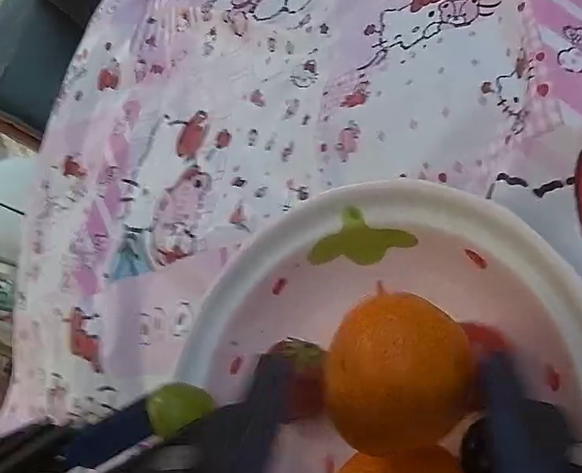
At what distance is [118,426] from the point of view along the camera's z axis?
0.625 feet

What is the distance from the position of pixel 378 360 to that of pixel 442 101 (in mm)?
119

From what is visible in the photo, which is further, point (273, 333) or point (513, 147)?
point (273, 333)

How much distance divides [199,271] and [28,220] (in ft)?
0.86

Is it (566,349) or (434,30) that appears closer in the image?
(566,349)

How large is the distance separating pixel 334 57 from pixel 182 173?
116 millimetres

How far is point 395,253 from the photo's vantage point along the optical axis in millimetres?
184

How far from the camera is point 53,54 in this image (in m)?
0.49

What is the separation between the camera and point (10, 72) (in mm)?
454

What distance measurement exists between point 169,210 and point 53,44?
368 mm

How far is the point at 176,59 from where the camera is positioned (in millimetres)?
375

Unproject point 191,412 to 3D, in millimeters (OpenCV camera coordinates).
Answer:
(-42, 70, 185)

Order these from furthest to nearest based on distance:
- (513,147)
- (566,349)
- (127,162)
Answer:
(127,162)
(513,147)
(566,349)

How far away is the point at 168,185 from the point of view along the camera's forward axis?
0.30 m

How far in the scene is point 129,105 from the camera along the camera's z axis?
1.260 ft

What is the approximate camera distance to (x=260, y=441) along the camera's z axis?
3.32 inches

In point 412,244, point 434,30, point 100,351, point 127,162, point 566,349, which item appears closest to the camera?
point 566,349

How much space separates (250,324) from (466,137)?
0.13m

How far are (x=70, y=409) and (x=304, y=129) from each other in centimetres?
25.6

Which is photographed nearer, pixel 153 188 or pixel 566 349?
pixel 566 349

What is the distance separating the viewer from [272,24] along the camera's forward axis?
1.016 feet

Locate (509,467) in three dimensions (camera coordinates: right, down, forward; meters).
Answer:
(0.035, 0.039, 0.068)

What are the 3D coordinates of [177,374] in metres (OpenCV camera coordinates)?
(-0.057, 0.065, 0.225)
